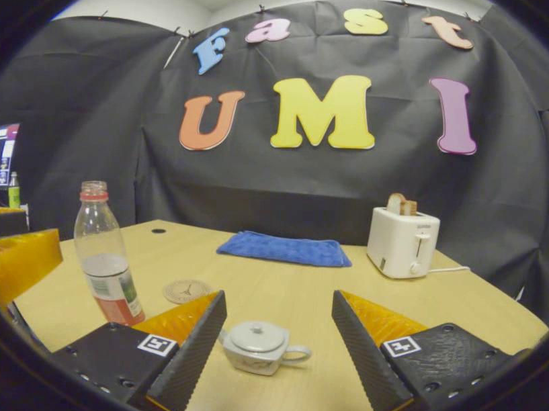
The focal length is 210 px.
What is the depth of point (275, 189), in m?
0.742
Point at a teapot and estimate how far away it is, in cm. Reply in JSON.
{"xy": [259, 347], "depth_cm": 15.8}
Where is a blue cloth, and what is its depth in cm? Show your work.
Position in the image: (284, 250)
Endpoints: (225, 242), (346, 255)
Apparent size = √((346 − 225)² + (255 − 242)²) = 122 px
Physical size ≈ 35.6 cm
Distance from the camera = focal length × physical size ÷ apparent size = 210 × 35.6 ÷ 122 = 61.3 cm
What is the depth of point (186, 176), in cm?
85.4
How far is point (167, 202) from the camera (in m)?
0.927
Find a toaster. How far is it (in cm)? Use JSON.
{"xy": [402, 242], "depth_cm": 41.3}
